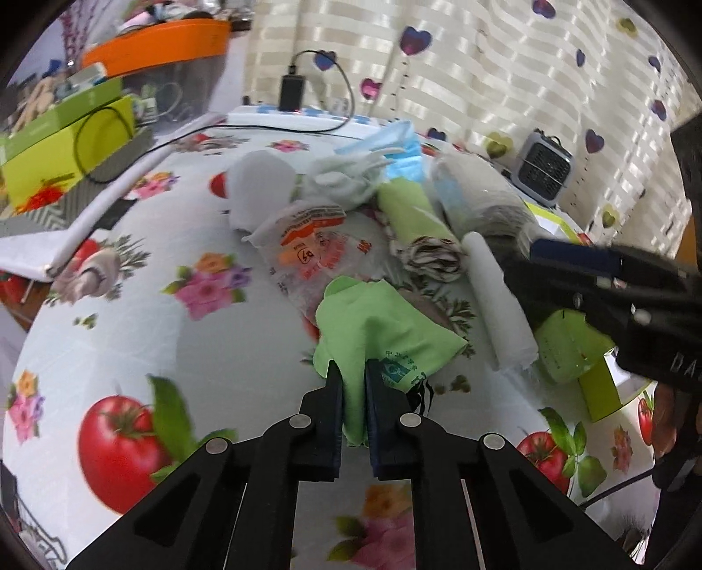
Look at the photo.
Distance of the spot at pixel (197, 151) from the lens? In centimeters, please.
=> 28 cm
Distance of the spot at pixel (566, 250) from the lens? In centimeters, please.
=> 12 cm
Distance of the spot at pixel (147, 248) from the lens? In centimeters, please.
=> 17 cm
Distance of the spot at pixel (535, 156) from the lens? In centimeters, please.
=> 38 cm
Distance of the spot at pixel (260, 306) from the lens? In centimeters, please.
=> 16 cm
